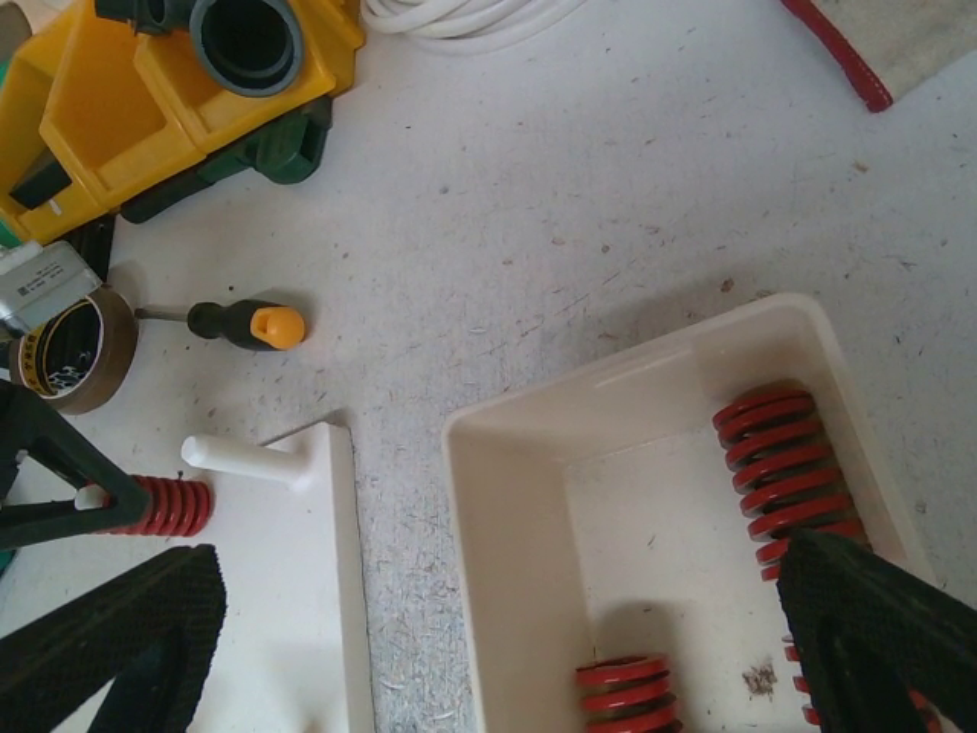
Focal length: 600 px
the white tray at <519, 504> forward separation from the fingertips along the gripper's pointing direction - 3.3 in.
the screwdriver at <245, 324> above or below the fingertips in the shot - Above.
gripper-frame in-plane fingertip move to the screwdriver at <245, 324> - Left 5.3 in / down 2.1 in.
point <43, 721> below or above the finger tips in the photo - Below.
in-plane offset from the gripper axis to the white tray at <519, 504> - Right 0.4 in / down 2.2 in.
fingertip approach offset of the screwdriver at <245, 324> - 8.8 in.
